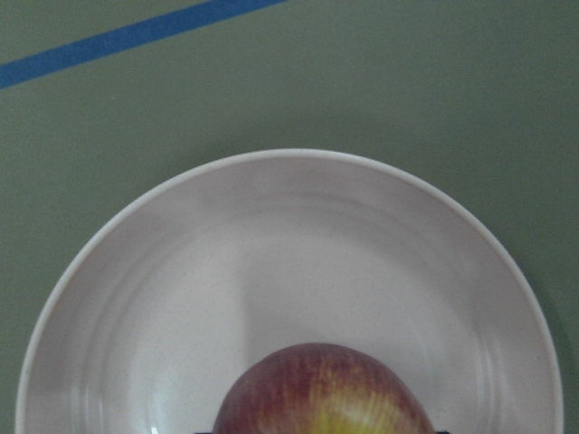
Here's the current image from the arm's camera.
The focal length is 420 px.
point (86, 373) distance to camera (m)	0.164
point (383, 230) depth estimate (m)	0.171
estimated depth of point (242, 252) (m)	0.174
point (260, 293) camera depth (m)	0.174
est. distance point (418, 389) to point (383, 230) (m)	0.068
